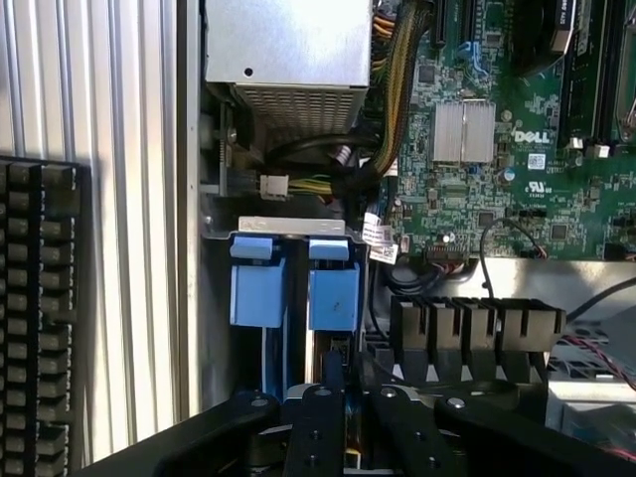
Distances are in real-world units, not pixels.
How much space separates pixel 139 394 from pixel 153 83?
268 millimetres

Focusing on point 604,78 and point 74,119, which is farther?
point 74,119

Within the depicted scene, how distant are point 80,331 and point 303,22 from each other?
1.003ft

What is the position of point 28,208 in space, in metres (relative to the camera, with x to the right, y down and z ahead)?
(-0.215, -0.026, 0.287)

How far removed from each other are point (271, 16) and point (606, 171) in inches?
11.23

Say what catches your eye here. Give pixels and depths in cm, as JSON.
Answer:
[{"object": "silver bracket", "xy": [294, 227], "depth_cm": 16.5}, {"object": "blue-framed disk", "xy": [331, 289], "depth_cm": 16.6}]

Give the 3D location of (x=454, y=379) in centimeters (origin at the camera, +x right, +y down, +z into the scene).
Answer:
(8.1, 8.1, 23.1)

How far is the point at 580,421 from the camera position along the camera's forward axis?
21.5 centimetres

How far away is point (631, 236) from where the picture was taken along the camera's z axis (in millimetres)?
301

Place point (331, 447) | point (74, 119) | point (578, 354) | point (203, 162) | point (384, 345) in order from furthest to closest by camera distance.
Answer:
point (74, 119)
point (578, 354)
point (384, 345)
point (203, 162)
point (331, 447)

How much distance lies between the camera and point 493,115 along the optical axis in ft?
0.935

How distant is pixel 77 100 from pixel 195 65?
0.232 meters

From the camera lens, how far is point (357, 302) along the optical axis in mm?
167

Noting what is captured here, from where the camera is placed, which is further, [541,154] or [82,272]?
[82,272]

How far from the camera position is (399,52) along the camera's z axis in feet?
0.687

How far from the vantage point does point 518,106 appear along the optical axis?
0.292 metres

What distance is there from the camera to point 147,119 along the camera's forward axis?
319 mm

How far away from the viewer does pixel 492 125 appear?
0.936ft
